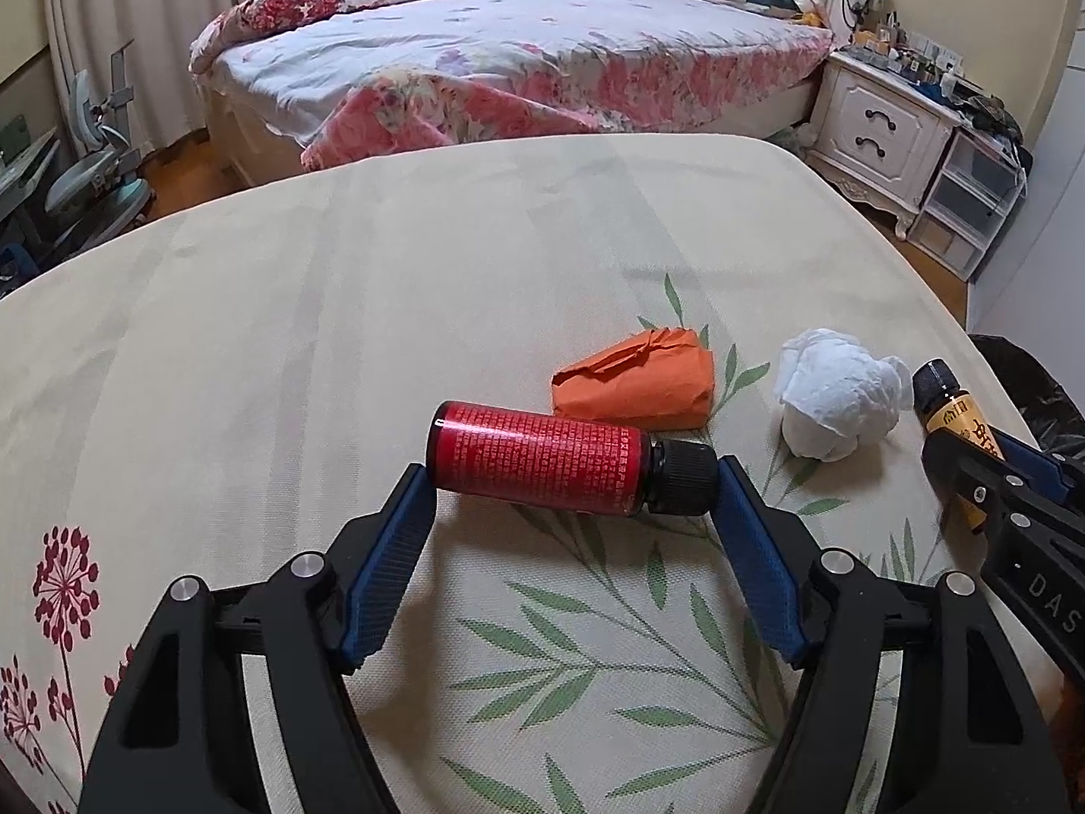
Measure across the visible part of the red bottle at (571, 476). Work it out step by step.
Real size ≈ 2.2 cm
Endpoints: (566, 510), (580, 420)
Apparent size = sqrt((580 - 566)^2 + (510 - 420)^2) = 91 px
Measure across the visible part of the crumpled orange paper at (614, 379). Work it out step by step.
Real size ≈ 5.2 cm
Endpoints: (551, 379), (715, 379)
Apparent size = 715 - 551 = 164 px
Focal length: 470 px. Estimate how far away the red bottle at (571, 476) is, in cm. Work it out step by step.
Depth = focal length * real size / apparent size = 470 * 2.2 / 91 = 11.4 cm
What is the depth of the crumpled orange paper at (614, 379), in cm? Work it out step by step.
Depth = focal length * real size / apparent size = 470 * 5.2 / 164 = 14.9 cm
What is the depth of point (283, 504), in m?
0.119
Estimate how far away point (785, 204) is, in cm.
24.5
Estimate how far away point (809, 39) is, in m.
1.128
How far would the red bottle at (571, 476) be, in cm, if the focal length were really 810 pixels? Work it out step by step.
Depth = focal length * real size / apparent size = 810 * 2.2 / 91 = 19.6 cm
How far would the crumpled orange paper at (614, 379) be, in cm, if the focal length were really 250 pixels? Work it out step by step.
Depth = focal length * real size / apparent size = 250 * 5.2 / 164 = 7.9 cm
